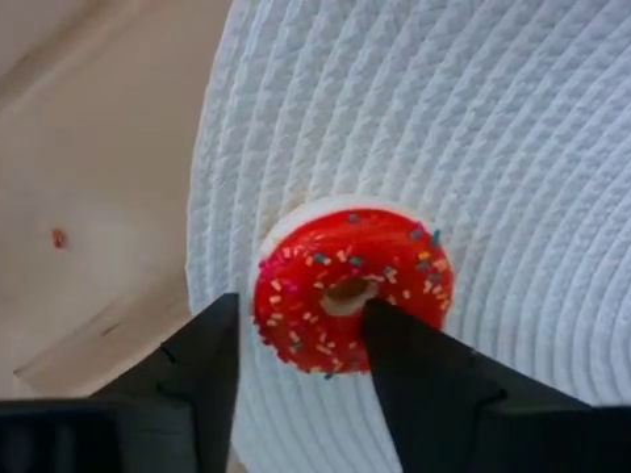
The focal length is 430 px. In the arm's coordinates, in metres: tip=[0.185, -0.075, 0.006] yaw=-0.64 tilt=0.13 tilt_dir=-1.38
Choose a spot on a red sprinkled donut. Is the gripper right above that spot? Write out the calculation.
Red sprinkled donut: at (351, 289)
Where the gripper would land: (308, 314)
Error right in the picture ≈ 0.007 m
Error up in the picture ≈ 0.012 m
Picture right, in the arm's axes = (cos(yaw), sin(yaw)) = (cos(-0.64), sin(-0.64)) = (0.802, -0.597)
Picture up, in the arm's axes = (-sin(yaw), cos(yaw)) = (0.597, 0.802)
Move = error right * picture right + error up * picture up = 0.007 * (0.802, -0.597) + 0.012 * (0.597, 0.802) = (0.013, 0.005) m
Goal = tip + move = (0.185, -0.075) + (0.013, 0.005) = (0.198, -0.070) m
Distance to move = sqrt(0.013^2 + 0.005^2) = 0.014 m
Lined up (within 0.02 m)? 0.014 < 0.02, so yes
